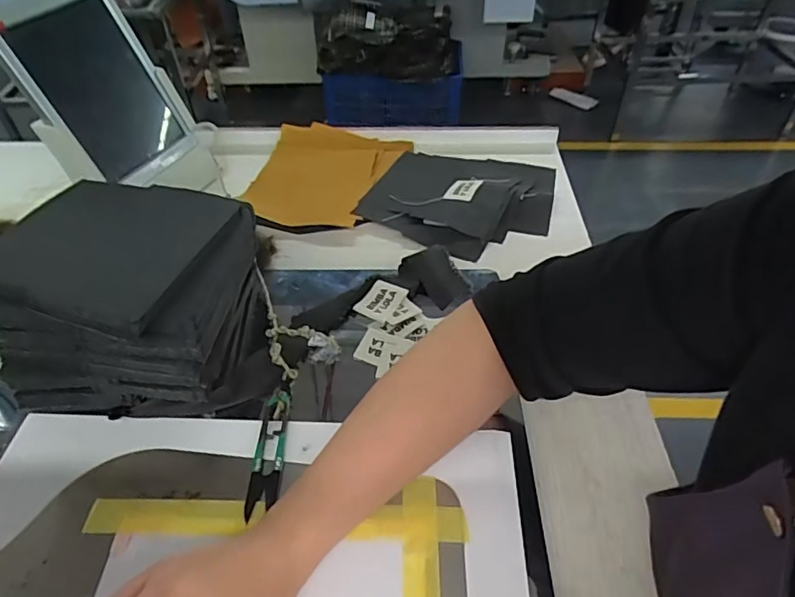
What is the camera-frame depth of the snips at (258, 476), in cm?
41.4
